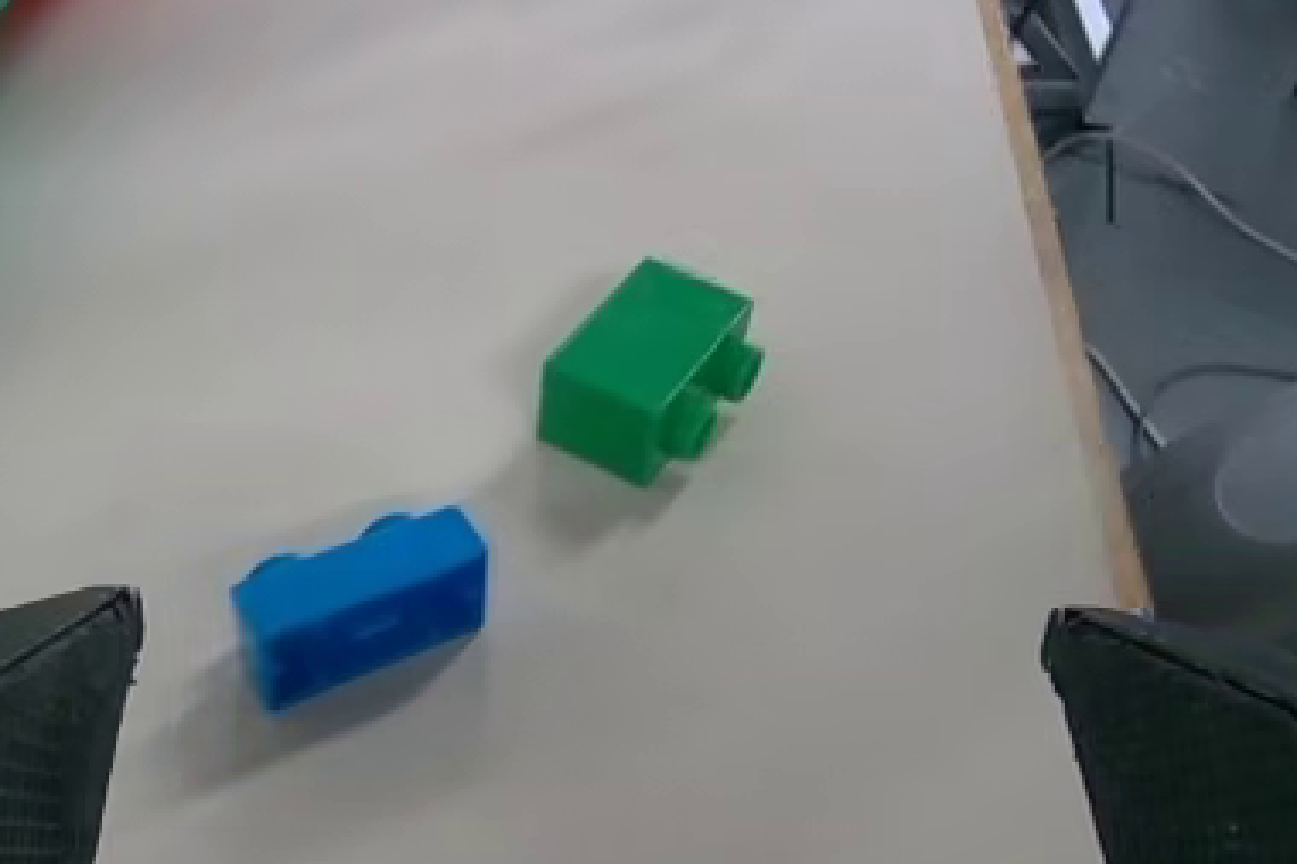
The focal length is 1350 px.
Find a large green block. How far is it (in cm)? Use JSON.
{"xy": [646, 367], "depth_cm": 19.4}
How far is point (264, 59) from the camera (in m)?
0.271
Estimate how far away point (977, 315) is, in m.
0.222
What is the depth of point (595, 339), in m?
0.198
